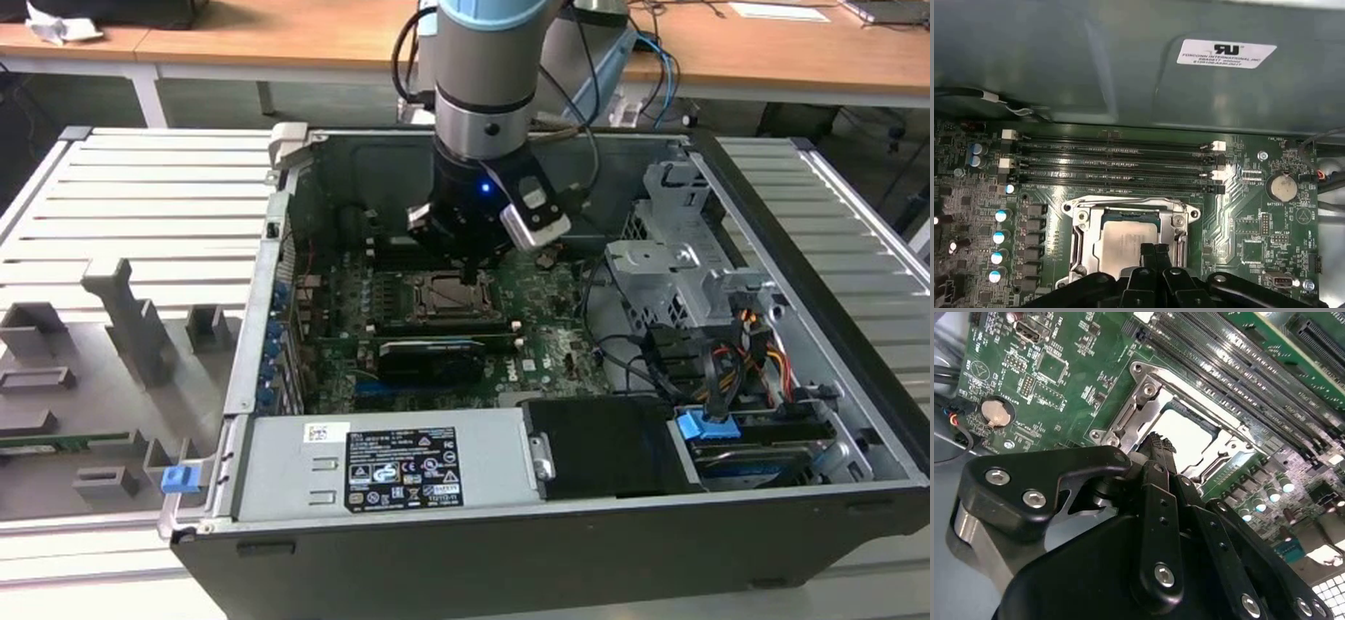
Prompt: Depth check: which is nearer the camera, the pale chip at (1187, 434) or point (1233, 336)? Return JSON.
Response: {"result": "point (1233, 336)"}

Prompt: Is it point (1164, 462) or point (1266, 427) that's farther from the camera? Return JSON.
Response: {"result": "point (1266, 427)"}

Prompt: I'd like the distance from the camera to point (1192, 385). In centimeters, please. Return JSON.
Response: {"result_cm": 16}

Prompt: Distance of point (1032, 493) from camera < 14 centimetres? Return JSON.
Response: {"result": true}

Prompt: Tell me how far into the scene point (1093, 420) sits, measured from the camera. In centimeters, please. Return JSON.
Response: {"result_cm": 18}

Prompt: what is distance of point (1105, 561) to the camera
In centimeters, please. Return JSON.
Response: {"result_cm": 7}

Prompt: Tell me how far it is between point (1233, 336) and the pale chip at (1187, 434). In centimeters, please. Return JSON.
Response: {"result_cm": 6}

